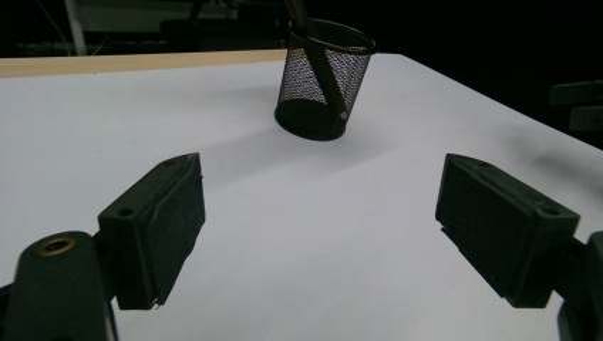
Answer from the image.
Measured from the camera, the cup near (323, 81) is 287 mm away.
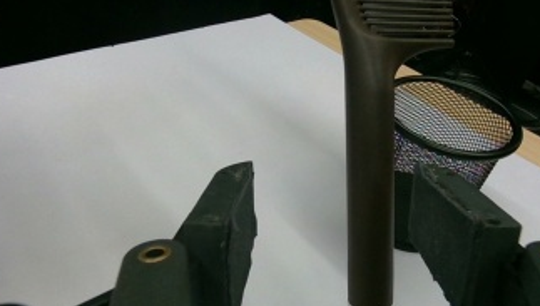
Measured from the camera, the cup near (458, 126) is 253 mm away.
